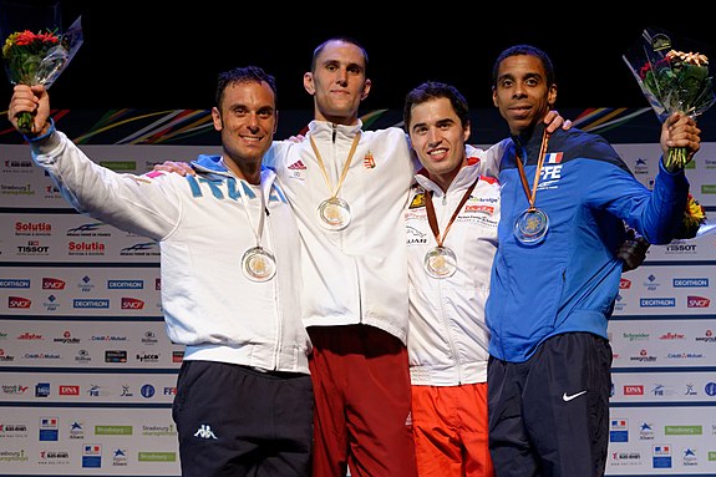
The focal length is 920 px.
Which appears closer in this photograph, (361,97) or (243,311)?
(243,311)

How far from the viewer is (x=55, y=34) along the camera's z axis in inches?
93.3

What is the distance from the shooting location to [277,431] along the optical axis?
2.54 meters

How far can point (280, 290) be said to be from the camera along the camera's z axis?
2.64 metres

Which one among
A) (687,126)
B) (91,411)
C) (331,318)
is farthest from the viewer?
(91,411)

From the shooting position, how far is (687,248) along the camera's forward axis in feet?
17.1

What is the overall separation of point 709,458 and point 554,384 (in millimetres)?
3016

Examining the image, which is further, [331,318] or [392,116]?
[392,116]

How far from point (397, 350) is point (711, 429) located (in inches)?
116

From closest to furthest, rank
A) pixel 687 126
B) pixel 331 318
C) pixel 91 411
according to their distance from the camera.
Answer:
pixel 687 126 < pixel 331 318 < pixel 91 411

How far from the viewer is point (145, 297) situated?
5215mm

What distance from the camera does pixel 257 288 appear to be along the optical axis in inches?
102

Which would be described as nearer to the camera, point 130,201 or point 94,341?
point 130,201

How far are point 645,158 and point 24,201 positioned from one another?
3.54 meters

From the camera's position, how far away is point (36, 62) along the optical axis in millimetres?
2297

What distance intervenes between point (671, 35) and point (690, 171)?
297 centimetres

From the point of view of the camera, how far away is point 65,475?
5091 mm

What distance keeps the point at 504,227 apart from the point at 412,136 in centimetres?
46

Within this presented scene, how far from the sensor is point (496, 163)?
3.09m

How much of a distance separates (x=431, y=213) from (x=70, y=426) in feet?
9.97

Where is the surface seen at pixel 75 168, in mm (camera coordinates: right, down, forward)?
(-715, -177, 2334)

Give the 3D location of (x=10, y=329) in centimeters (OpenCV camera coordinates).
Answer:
(-194, 51, 517)

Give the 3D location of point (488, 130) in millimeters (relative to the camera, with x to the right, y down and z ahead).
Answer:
(742, -615, 5221)
